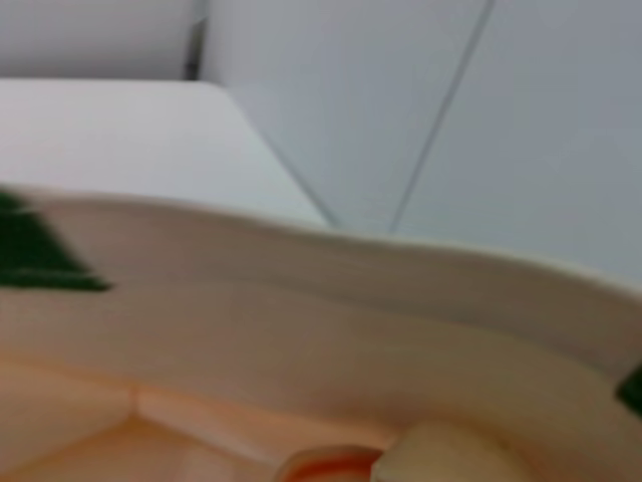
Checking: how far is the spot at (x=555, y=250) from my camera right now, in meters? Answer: 0.318 m
